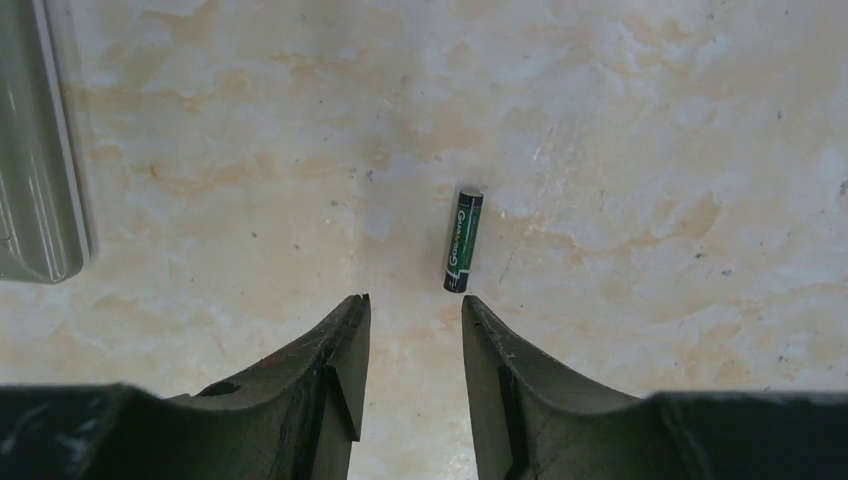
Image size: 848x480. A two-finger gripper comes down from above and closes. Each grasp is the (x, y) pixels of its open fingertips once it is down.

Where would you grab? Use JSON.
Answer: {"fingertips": [[405, 233], [517, 249]]}

